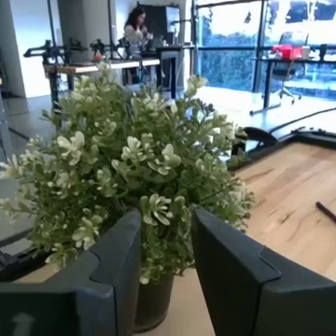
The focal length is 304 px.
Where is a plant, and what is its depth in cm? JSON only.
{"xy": [133, 177], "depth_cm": 18.8}
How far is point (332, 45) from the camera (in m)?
3.566
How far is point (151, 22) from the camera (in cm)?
394.6
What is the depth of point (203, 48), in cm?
462.1
